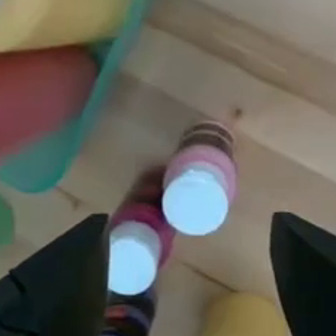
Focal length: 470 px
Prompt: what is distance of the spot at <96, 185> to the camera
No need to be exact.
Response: 30cm

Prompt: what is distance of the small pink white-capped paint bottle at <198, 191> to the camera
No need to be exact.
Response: 19cm

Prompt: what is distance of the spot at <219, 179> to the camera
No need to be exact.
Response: 19cm

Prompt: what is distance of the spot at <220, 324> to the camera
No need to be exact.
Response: 28cm

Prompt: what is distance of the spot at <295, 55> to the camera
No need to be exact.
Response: 26cm

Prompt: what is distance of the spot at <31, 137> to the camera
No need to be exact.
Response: 19cm

